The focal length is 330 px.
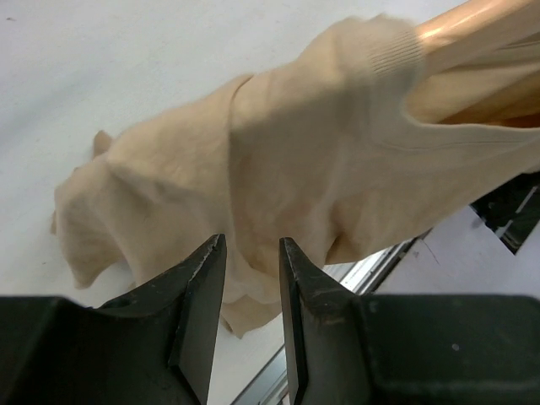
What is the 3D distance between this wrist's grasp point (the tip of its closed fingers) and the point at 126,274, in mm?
289

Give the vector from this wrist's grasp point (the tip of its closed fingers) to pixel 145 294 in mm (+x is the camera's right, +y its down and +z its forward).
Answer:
(-24, 5, -68)

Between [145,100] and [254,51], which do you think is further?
[254,51]

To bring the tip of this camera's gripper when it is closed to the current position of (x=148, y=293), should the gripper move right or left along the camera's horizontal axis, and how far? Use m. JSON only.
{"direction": "left", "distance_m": 0.023}

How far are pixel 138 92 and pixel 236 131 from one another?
351 mm

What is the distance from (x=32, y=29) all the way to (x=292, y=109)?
462 mm

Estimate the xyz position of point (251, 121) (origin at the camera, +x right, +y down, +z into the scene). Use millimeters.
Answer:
(-5, -33, 127)

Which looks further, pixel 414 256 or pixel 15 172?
pixel 414 256

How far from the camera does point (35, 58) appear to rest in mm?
410

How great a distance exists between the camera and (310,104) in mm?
120

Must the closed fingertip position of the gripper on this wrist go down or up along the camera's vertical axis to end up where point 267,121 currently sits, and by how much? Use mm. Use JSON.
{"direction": "up", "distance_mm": 49}

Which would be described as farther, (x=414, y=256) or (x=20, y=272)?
(x=414, y=256)

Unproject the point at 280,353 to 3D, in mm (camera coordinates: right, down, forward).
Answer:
(21, 180, 402)

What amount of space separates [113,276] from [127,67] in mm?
265

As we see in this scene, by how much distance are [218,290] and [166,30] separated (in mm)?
434

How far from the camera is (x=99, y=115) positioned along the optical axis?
1.352 feet

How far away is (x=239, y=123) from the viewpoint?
0.421 ft

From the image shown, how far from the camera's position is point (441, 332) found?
0.03 meters

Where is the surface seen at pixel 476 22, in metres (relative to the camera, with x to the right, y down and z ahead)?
(0.068, -0.059, 0.105)

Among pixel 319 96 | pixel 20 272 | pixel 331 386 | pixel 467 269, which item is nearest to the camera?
pixel 331 386

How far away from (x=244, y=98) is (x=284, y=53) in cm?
38.3

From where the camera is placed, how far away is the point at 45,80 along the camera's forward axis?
1.339ft

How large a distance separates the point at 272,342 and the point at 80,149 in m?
0.33

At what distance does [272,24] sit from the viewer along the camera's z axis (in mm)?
472

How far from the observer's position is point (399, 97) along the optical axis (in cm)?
11.6

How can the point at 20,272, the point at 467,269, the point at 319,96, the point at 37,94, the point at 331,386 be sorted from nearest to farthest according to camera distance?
the point at 331,386, the point at 319,96, the point at 20,272, the point at 37,94, the point at 467,269

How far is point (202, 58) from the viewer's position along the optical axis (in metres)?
0.45
